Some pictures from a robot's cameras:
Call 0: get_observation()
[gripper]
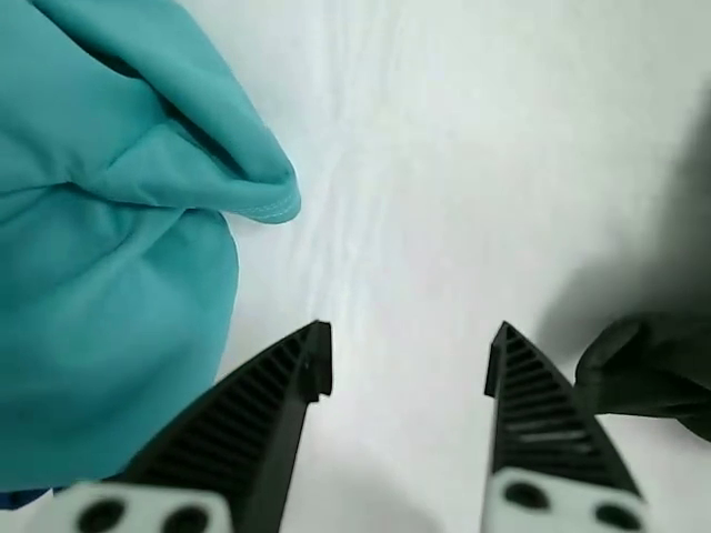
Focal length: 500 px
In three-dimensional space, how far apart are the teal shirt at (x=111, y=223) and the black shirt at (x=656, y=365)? ~7.9 in
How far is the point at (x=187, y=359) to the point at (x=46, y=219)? ~2.5 in
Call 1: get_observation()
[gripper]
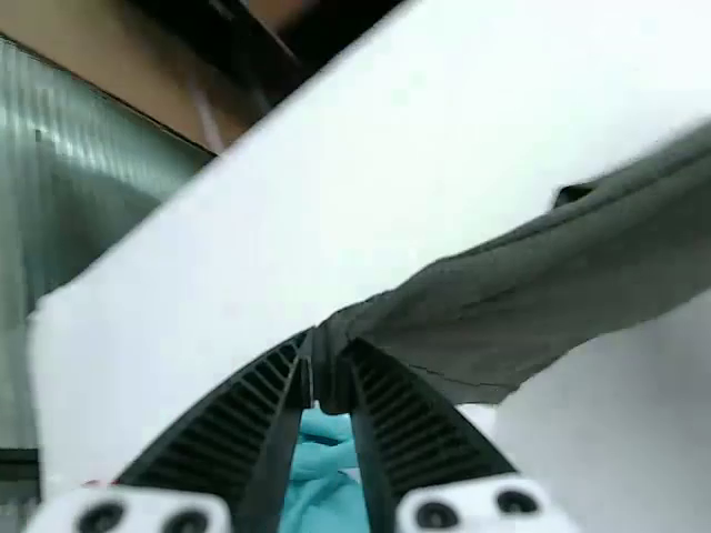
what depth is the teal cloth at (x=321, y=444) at ~13.9 in
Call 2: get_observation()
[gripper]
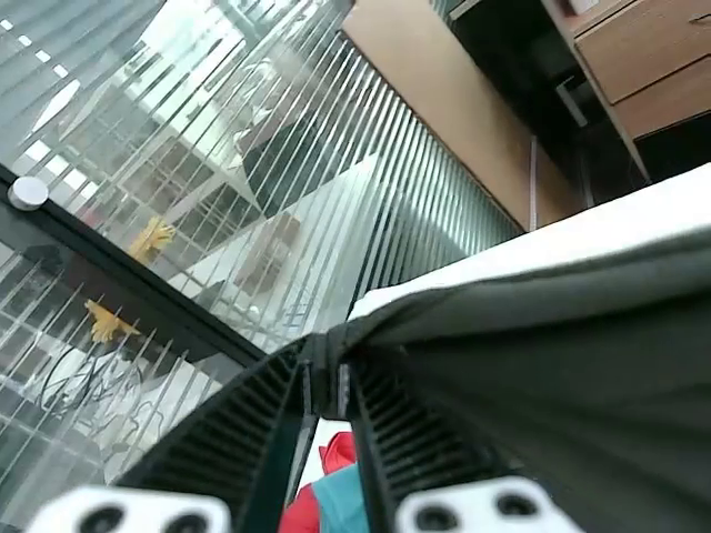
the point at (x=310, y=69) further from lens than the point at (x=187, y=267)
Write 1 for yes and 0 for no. 1
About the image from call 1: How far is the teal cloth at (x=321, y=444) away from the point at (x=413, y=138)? ~10.2 in
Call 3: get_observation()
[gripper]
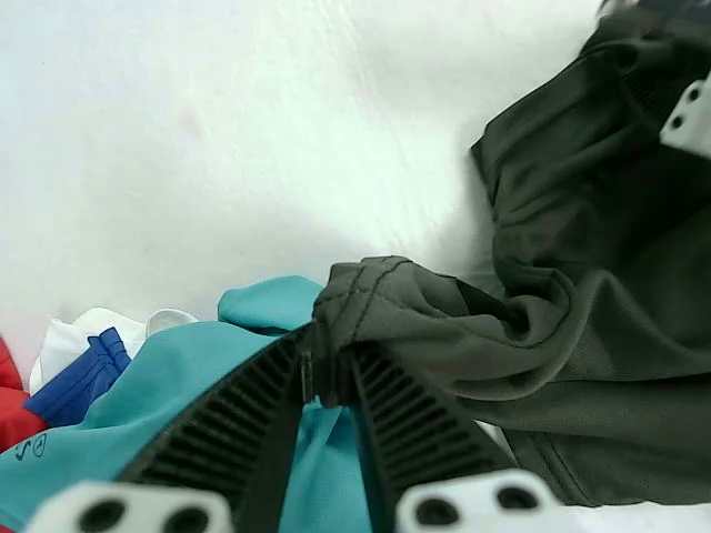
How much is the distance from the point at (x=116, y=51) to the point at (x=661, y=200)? ~12.9 in
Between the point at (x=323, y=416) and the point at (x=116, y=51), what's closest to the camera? the point at (x=323, y=416)
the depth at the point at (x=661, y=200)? ~8.8 in
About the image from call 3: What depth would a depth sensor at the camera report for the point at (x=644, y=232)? ~8.9 in
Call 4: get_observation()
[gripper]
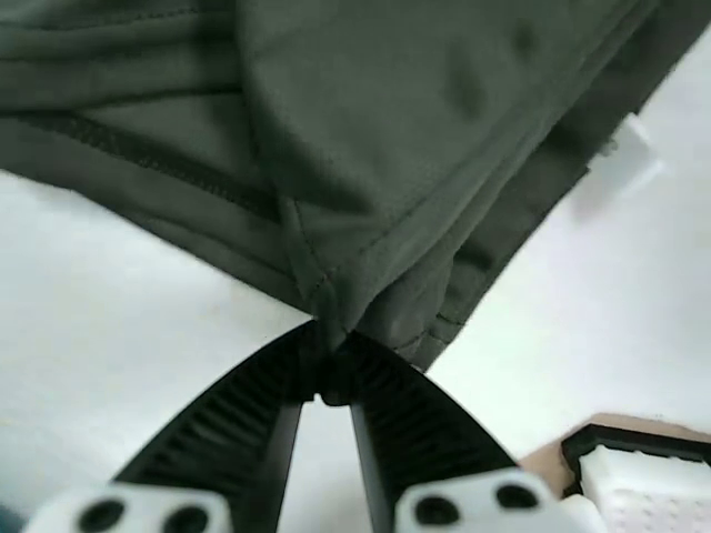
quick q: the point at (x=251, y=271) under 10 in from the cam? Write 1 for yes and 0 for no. 1
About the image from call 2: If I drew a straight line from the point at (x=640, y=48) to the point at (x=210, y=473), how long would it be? ~57.2 in
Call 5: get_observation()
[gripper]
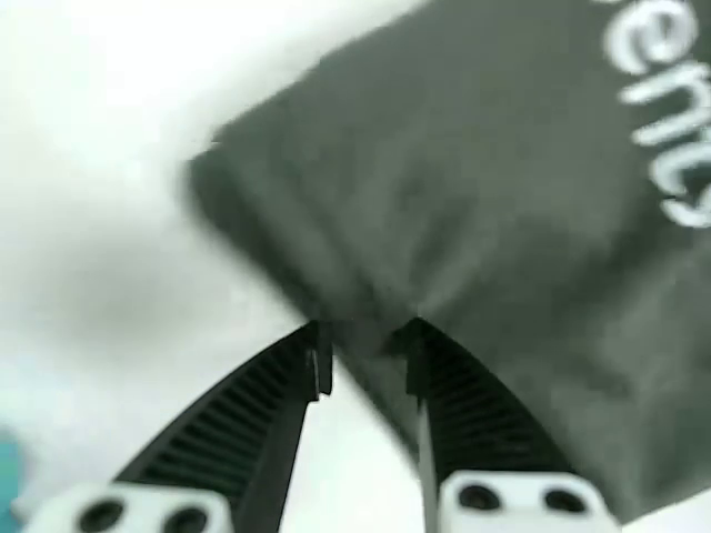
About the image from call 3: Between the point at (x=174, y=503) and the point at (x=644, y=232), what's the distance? ~8.8 in
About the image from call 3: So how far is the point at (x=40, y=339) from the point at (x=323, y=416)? ~9.6 in
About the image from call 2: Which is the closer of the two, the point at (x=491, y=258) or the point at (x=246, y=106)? the point at (x=491, y=258)
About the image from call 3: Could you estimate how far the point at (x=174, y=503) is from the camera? ~2.9 in
